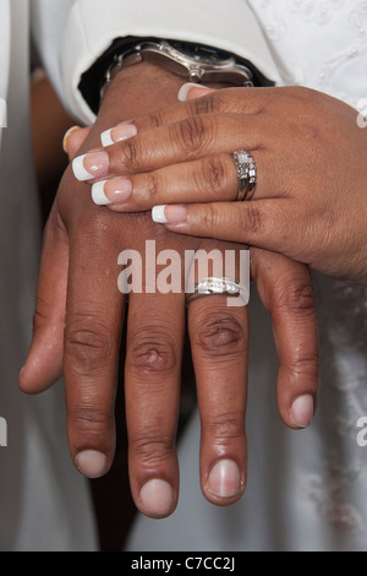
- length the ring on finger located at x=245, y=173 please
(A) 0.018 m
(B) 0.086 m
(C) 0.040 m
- A
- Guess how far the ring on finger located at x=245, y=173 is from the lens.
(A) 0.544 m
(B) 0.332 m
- B
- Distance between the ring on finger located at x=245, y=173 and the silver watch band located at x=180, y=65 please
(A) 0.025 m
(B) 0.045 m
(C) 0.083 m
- C
